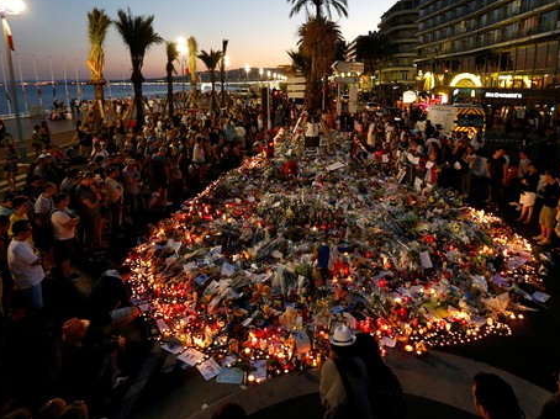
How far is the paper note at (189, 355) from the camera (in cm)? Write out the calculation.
Opposite edges: (181, 352), (201, 362)
True span ≈ 31.1 cm
Span in pixels = √((201 − 181)² + (362 − 352)²) = 22 px
Focal length ≈ 400 px
Distance from the camera = focal length × true span / span in pixels = 400 × 31.1 / 22 = 565.5 cm
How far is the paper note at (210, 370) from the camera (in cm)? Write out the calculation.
Opposite edges: (201, 374), (218, 363)
True span ≈ 27.8 cm
Span in pixels = √((218 − 201)² + (374 − 363)²) = 20 px
Distance from the camera = focal length × true span / span in pixels = 400 × 27.8 / 20 = 556.0 cm
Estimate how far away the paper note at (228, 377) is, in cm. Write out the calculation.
Opposite edges: (217, 375), (244, 376)
True span ≈ 35.6 cm
Span in pixels = √((244 − 217)² + (376 − 375)²) = 27 px
Distance from the camera = focal length × true span / span in pixels = 400 × 35.6 / 27 = 527.4 cm
